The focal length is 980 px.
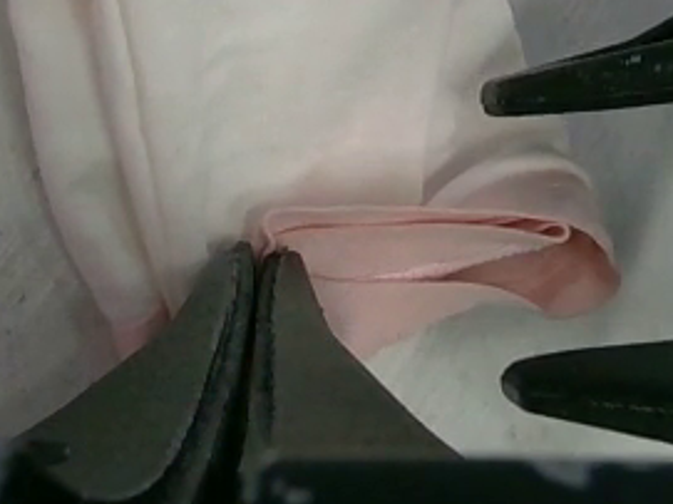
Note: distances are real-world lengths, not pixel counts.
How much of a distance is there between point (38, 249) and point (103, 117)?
0.068ft

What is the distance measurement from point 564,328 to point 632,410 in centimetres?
6.1

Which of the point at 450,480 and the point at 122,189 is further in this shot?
the point at 122,189

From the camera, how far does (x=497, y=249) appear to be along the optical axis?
16.0cm

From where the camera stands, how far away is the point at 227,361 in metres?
0.10

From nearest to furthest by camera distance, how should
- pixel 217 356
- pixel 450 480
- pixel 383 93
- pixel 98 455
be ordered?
pixel 450 480
pixel 98 455
pixel 217 356
pixel 383 93

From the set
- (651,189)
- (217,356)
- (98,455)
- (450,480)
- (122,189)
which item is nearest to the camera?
(450,480)

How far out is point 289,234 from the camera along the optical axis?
0.500 feet

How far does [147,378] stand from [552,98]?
0.271 feet

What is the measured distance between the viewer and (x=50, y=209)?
0.14 meters

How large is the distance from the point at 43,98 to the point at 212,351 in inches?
2.05

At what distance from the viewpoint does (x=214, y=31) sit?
0.469 feet

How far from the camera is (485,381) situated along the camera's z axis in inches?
7.84

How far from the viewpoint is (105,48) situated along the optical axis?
0.13 m

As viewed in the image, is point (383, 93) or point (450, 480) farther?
point (383, 93)

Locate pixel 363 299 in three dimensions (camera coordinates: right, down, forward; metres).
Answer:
(0.004, 0.007, 0.158)

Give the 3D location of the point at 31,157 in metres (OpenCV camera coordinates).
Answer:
(-0.043, -0.013, 0.135)

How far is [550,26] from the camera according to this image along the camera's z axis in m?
0.20

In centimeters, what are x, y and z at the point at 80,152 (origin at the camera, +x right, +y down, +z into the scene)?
(-3.6, -1.4, 13.6)

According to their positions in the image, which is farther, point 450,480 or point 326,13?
point 326,13

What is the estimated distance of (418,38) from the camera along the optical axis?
16.2 centimetres

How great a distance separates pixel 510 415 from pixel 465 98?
70 mm

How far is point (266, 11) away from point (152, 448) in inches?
3.49
